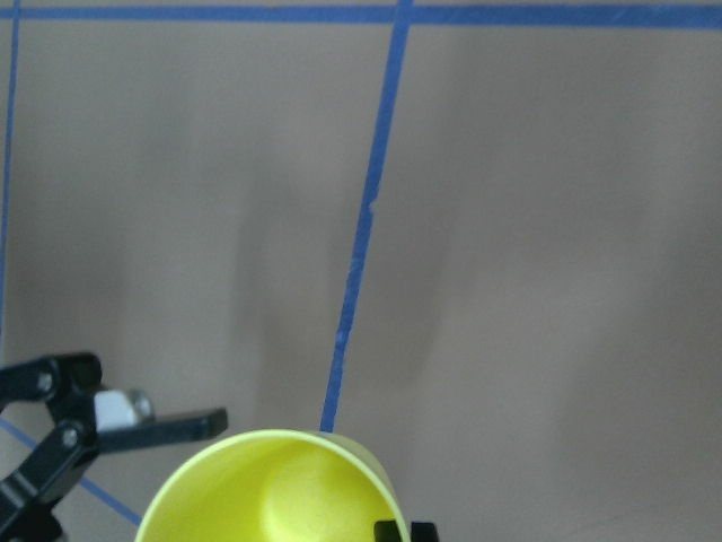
In this picture, how far from the camera is point (334, 34)? Tell me briefly.
Depth: 308mm.

How far away does point (245, 259) sit from the point where this was shot? Tell me briefly.
356mm.

Please compute the straight-line distance between point (205, 213) and point (165, 137). Tell me briefly.
Roughly 70mm.

Estimate the distance between the camera and point (225, 151). Tell me briefly.
Point (225, 151) sits about 358mm away.

what depth is point (205, 213) at
Tell me briefly.
About 372mm from the camera.

Please compute the straight-line distance between point (225, 151) and point (334, 34). Tell me briefly.
It's about 109mm.

